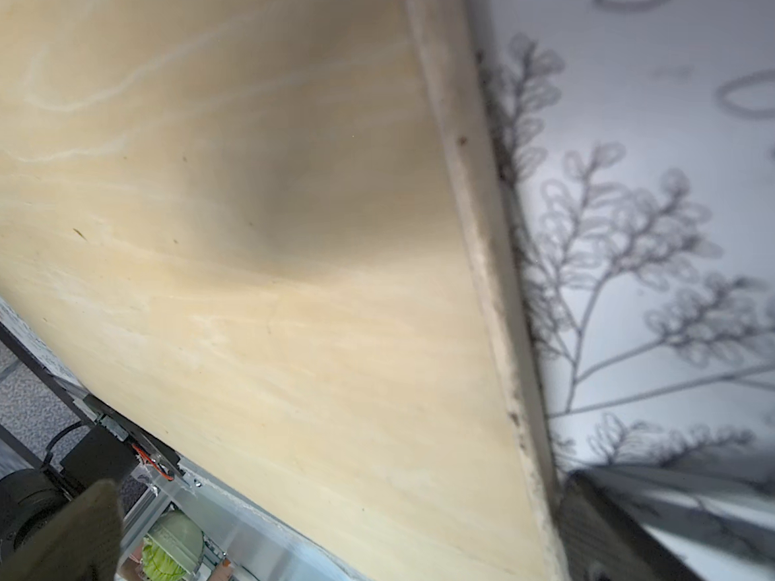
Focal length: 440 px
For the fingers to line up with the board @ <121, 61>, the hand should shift 4.1 cm to the left.
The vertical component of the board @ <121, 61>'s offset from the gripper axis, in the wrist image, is 8.1 cm up.
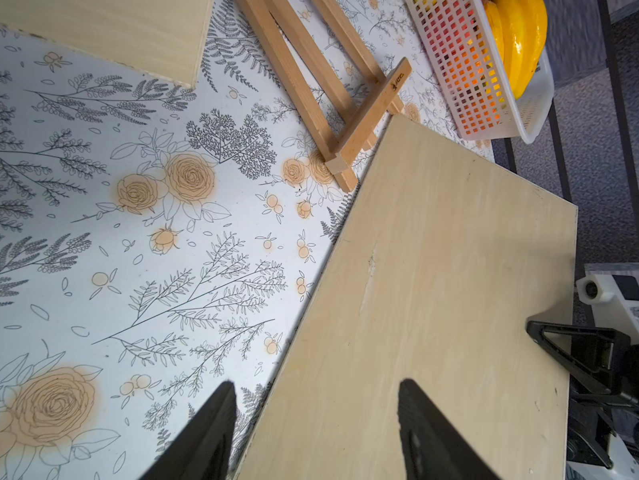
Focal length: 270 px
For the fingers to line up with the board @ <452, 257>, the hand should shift 17.4 cm to the right.
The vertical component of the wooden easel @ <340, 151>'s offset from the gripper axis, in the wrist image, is 3.4 cm up.
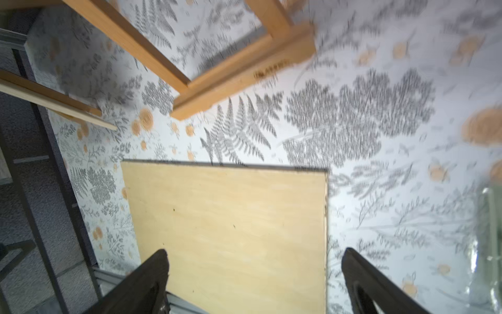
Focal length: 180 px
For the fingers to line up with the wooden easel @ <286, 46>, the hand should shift 3.0 cm to the right.
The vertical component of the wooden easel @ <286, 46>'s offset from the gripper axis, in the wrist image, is 10.2 cm up.
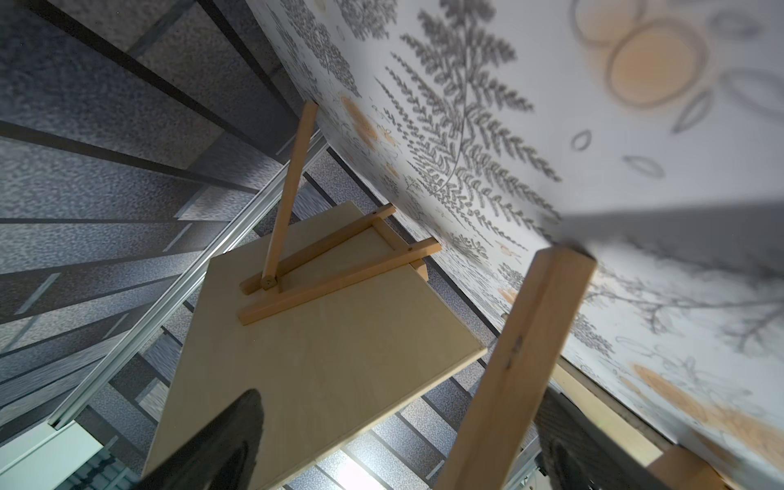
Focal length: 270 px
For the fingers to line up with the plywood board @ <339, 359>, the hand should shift 5.8 cm to the left.
